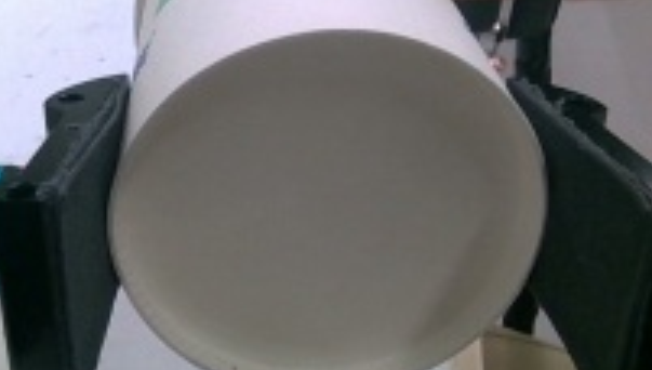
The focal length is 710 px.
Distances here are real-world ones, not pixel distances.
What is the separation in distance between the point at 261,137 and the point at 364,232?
1.7 centimetres

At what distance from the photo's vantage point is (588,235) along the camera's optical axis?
0.080 meters

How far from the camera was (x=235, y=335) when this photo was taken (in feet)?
0.291

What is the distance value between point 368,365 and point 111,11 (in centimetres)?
38.7

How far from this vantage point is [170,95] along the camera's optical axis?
73 millimetres

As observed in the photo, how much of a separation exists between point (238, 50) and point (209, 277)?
0.094 feet

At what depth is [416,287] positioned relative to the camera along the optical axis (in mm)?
89

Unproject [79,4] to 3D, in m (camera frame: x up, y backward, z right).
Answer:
(0.114, -0.428, -0.157)

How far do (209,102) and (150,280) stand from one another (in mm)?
25

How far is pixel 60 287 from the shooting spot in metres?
0.074

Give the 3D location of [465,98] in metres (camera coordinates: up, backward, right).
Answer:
(0.009, -0.077, 0.015)

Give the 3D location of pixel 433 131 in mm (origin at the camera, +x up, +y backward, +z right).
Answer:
(6, -78, 11)

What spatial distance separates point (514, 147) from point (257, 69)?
3.0 centimetres

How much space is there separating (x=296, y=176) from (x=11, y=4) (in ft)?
1.308

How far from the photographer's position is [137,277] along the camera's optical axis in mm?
84

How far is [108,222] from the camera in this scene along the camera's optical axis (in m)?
0.082

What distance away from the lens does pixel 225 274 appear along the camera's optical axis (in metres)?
0.084

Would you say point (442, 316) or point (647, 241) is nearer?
point (647, 241)

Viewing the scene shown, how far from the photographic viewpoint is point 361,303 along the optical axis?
8.9 cm
